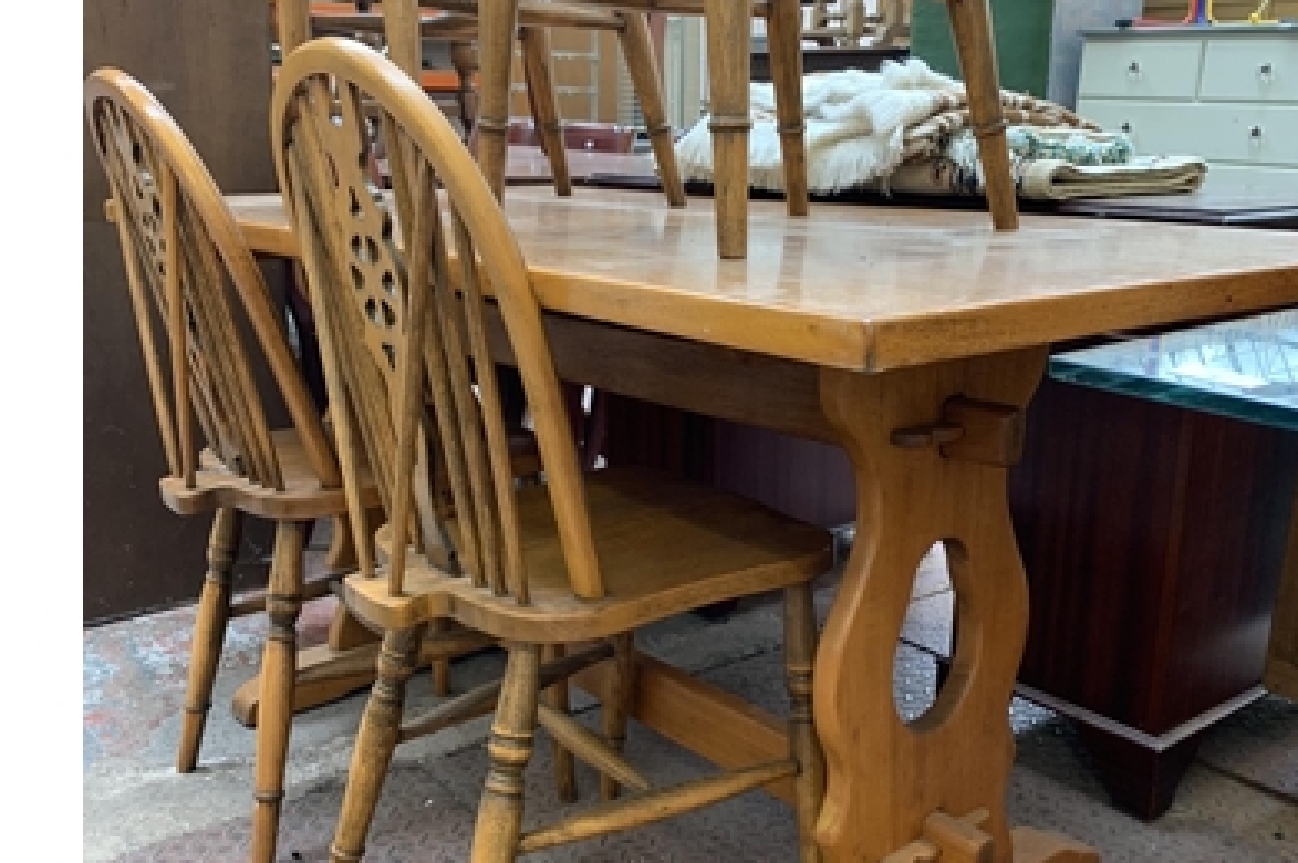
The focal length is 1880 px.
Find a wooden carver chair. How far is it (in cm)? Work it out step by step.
Position in the image: (492, 519)
Endpoints: (333, 41), (622, 828)
Size in pixels = sqrt((622 - 333)**2 + (828 - 41)**2) = 838 px
Actual size ~ 84.6 cm
Distance = focal length * actual size / size in pixels = 1880 * 84.6 / 838 = 189.8 cm
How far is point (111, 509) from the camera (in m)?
3.126
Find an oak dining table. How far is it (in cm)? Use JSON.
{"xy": [921, 486], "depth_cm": 194.0}
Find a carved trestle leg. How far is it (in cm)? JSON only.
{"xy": [888, 761], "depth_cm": 200.3}
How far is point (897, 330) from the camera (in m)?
1.530
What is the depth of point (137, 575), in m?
3.173
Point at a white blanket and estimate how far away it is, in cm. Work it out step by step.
Position in the image: (931, 141)
Endpoints: (692, 127), (1203, 167)
Size in pixels = sqrt((1203 - 692)**2 + (167 - 127)**2) = 513 px
Actual size ~ 73.2 cm
Distance = focal length * actual size / size in pixels = 1880 * 73.2 / 513 = 268.3 cm
